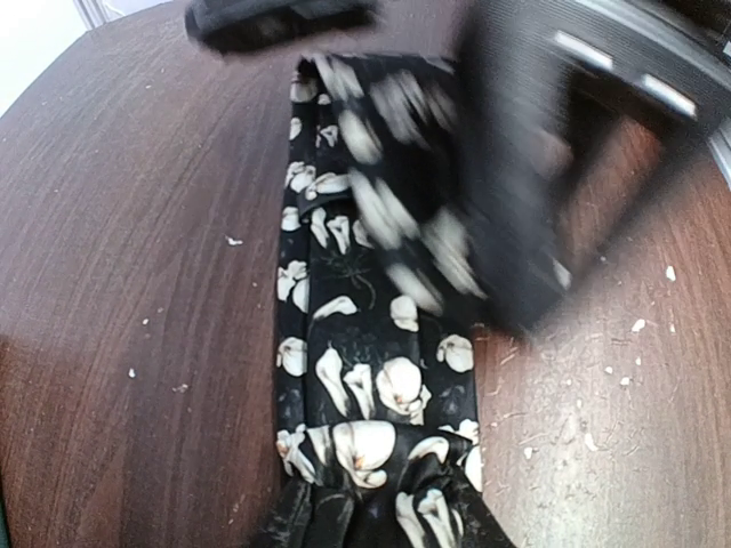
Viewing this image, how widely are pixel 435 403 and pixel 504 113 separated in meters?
0.078

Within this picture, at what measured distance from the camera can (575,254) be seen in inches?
5.27

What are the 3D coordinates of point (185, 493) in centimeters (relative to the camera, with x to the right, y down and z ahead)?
(-6.2, 6.8, 10.3)

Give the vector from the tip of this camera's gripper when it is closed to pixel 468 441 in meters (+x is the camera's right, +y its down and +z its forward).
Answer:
(0.025, -0.009, 0.008)

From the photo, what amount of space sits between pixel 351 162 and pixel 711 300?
157 mm

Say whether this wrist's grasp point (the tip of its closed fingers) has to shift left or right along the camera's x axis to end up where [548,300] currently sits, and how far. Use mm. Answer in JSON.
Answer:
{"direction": "right", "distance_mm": 40}

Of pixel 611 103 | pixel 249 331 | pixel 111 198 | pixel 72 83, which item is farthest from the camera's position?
pixel 72 83

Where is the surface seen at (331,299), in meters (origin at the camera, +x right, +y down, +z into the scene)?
(-0.013, 0.004, 0.117)

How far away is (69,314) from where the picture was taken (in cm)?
14.0

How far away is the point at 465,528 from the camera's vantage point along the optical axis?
63mm

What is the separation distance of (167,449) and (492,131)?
13.4 centimetres

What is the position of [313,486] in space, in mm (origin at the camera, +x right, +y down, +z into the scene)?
(-14, 46, 79)

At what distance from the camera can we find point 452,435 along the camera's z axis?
0.100 metres

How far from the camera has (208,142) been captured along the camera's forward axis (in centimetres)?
18.4

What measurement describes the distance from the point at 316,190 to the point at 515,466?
116 mm

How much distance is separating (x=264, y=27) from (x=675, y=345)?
0.174 m

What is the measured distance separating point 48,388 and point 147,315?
6.3 cm

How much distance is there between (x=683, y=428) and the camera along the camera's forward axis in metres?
0.097

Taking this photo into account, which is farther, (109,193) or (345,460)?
(109,193)

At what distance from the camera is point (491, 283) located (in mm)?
86

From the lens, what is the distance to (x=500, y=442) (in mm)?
105

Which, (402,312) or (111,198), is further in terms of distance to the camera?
(111,198)

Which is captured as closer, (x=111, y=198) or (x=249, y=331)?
(x=249, y=331)

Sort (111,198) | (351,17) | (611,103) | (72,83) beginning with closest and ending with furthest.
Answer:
1. (611,103)
2. (351,17)
3. (111,198)
4. (72,83)

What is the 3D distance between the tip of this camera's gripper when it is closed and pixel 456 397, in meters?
0.034

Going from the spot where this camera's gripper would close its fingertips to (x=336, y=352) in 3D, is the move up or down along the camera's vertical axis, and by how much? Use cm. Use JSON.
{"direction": "up", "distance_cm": 3.4}

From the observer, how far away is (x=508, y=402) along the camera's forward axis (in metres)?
0.111
